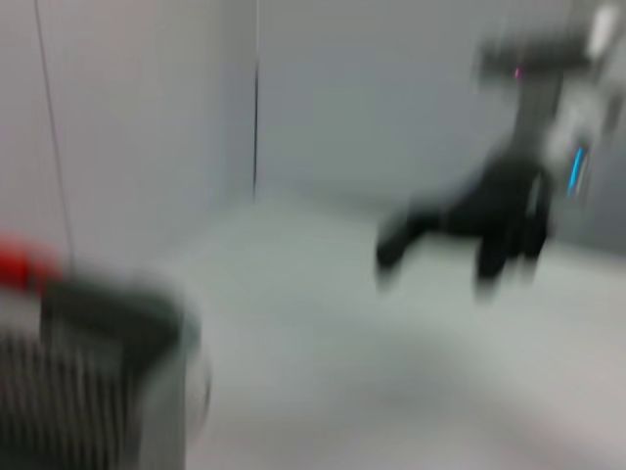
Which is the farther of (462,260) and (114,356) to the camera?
(462,260)

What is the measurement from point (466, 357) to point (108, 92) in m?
0.448

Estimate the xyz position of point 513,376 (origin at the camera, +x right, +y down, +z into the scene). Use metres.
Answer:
(0.204, 0.137, 0.595)

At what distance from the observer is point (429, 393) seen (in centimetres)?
56.4

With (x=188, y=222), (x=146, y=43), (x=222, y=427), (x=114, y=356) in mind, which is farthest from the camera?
(x=188, y=222)

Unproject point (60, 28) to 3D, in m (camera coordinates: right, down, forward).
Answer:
(-0.212, -0.181, 0.519)

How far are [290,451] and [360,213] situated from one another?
0.475m

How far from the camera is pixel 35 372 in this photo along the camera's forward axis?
0.386 meters

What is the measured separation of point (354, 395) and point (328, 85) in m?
0.457

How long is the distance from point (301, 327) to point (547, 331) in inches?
10.86

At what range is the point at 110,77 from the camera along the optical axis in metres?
0.589

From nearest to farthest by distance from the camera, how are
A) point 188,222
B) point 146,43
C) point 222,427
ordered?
point 222,427
point 146,43
point 188,222

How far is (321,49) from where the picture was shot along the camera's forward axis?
821 mm

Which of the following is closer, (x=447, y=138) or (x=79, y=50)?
(x=79, y=50)

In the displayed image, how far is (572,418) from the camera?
54.5cm

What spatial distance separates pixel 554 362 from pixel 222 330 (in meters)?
0.346

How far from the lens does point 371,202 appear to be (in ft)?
2.902

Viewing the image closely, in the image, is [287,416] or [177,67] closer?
[287,416]

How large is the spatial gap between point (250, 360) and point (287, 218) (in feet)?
1.140

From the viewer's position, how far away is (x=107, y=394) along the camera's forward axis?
14.57 inches

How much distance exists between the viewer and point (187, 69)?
2.320 ft

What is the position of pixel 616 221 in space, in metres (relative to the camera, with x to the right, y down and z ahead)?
(0.438, -0.023, 0.850)

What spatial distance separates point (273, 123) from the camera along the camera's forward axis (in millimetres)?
887
